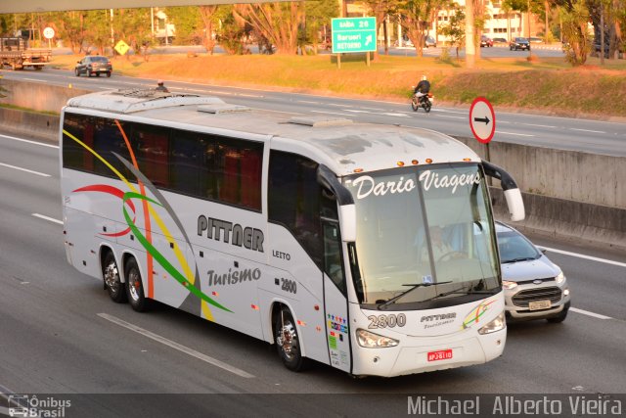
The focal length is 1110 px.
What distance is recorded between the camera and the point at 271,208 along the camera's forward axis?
46.8 feet

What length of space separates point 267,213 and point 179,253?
2.76 meters

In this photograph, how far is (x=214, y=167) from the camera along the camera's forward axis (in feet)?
51.6

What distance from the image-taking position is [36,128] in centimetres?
4494

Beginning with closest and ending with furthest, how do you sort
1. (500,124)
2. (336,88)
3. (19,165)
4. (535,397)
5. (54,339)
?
1. (535,397)
2. (54,339)
3. (19,165)
4. (500,124)
5. (336,88)

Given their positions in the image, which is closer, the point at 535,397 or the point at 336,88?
the point at 535,397

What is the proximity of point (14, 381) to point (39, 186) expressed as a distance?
19462 mm

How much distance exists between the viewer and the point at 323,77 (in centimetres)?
7200

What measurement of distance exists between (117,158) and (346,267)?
700 cm

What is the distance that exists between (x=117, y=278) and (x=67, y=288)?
169cm

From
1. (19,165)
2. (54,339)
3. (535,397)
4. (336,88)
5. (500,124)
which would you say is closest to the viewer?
(535,397)

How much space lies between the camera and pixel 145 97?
18.9m

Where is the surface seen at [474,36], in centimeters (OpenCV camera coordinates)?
(1090, -1159, 7456)

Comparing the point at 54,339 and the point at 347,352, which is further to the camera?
the point at 54,339

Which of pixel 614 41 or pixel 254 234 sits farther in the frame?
pixel 614 41

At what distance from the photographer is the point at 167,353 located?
1531cm

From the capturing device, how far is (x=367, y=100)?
6488 cm

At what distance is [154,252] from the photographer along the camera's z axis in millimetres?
17438

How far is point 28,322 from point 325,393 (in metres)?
6.25

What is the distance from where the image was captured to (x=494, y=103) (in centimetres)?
5669

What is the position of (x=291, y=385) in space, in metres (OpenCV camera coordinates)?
(-0.26, 2.14, 13.47)

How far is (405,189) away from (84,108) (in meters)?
8.58

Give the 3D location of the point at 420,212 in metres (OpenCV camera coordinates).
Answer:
(1.25, 0.05, 12.89)
